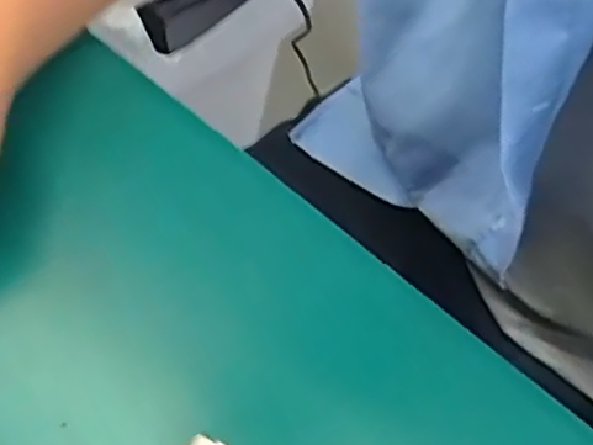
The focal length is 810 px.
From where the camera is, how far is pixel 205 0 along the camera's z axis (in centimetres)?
42.4

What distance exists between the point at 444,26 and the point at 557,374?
0.814 ft

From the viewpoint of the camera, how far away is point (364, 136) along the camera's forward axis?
0.565 metres

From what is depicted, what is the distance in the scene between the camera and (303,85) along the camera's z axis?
38.97 inches

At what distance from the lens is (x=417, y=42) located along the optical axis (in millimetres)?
382

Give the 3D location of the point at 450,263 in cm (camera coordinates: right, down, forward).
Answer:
(9.6, 2.6, 52.1)

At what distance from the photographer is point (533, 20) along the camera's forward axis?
29.3cm

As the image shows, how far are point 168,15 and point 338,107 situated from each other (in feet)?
0.624

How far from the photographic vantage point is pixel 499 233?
1.327ft

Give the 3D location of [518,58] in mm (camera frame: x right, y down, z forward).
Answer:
(79, -59, 304)

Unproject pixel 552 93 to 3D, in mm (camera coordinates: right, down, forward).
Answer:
(94, -48, 313)

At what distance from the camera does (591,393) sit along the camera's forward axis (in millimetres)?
498

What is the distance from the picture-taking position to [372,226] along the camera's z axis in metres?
0.529

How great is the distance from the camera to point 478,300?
0.515 m
